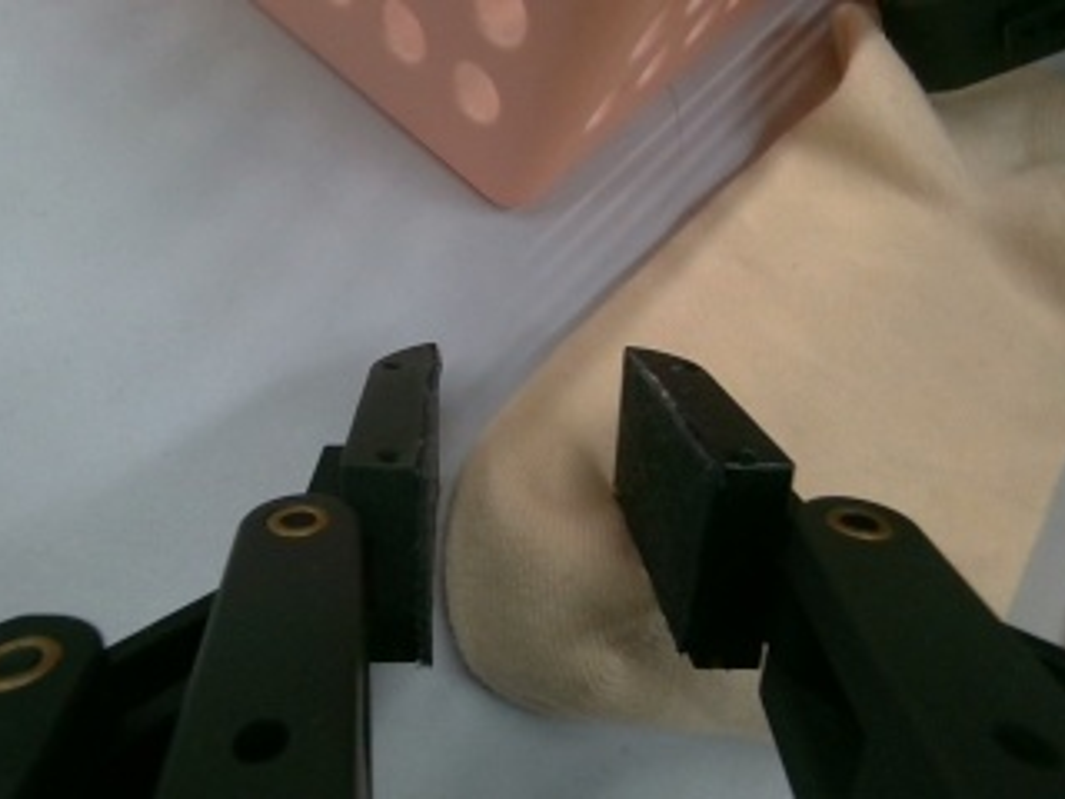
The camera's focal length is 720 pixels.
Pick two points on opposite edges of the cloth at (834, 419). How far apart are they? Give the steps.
Actual span ≈ 8.5 cm
Opposite edges: (649, 263), (1021, 576)
Span in pixels = √((1021 − 649)² + (576 − 263)²) = 486 px
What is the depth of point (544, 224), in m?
0.130
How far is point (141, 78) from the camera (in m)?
0.124
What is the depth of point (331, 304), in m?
0.116
